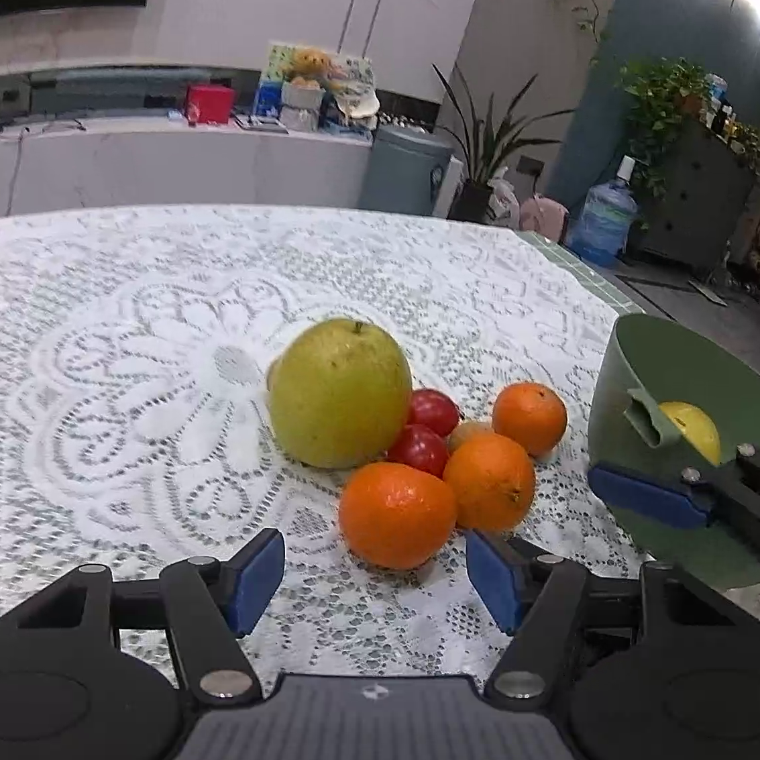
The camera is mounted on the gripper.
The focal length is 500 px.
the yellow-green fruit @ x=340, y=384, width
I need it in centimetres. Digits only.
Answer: 6.0
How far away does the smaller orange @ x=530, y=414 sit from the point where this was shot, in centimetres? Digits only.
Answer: 26.2
